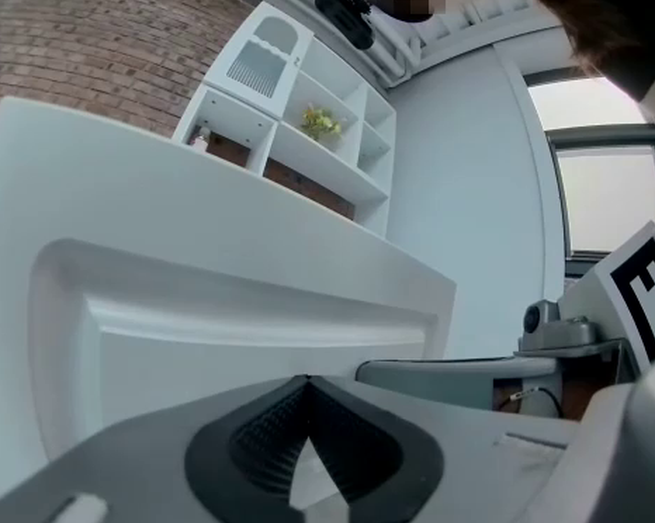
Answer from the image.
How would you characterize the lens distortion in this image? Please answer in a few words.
Strong wide-angle distortion
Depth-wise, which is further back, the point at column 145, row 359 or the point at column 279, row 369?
The point at column 279, row 369
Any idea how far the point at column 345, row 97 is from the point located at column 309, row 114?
42 centimetres
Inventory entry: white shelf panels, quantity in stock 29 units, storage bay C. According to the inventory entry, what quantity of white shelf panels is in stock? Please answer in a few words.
29 units
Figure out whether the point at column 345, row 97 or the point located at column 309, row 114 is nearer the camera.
The point located at column 309, row 114
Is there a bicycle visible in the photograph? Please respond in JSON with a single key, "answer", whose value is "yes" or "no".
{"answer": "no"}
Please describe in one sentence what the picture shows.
A tilted, wide-angle view shows a dark gripper in front of a white surface with a recessed area, with a white shelving unit holding a plant with yellow flowers, a brick-patterned surface and a window beyond.
